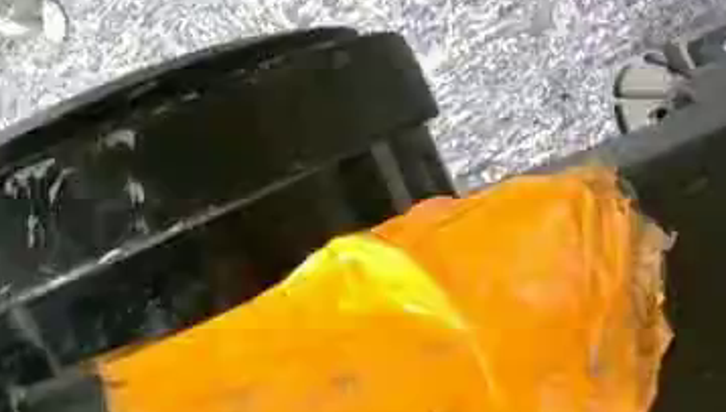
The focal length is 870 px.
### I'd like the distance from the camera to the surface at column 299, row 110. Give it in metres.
About 0.126 m.

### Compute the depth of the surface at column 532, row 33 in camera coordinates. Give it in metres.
About 0.661 m.

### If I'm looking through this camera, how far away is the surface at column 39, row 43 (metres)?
About 1.030 m.

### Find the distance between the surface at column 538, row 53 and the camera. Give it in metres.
About 0.663 m.

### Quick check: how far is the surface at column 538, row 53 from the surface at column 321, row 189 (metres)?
About 0.565 m.

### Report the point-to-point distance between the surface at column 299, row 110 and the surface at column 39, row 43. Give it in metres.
About 0.998 m.

